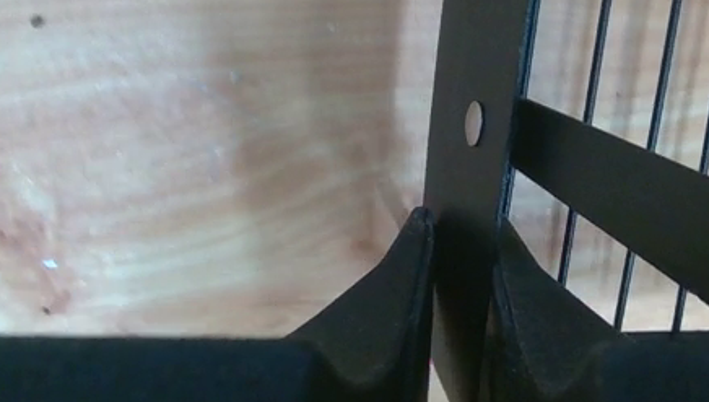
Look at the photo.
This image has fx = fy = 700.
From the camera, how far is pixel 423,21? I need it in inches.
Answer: 6.6 in or so.
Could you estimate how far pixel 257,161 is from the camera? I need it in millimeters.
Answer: Depth: 173 mm.
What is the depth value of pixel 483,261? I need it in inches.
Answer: Around 5.0 in.
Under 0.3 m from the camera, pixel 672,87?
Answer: Yes.
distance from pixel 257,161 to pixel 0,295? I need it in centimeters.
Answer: Best guess: 6.4 cm.
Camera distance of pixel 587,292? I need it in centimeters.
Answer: The depth is 19.8 cm.
